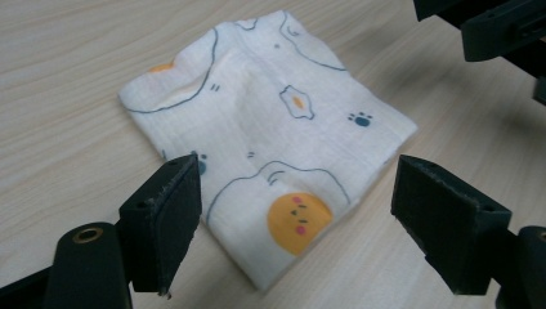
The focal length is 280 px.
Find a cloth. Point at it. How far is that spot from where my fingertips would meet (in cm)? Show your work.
Where the fingertips would meet: at (296, 173), depth ~ 11.4 cm
Cloth: at (256, 103), depth ~ 17.4 cm
Ahead = object depth - fingertip depth = 17.4 - 11.4 = 6.0 cm
Right of the fingertips ~ -2.0 cm
Down from the fingertips ~ -3.9 cm
Total distance = sqrt(ahead**2 + right**2 + down**2) = sqrt(6.0**2 + (-2.0)**2 + (-3.9)**2) = 7.4 cm
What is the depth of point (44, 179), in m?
0.145
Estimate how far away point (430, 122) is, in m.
0.226
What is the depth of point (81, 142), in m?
0.159
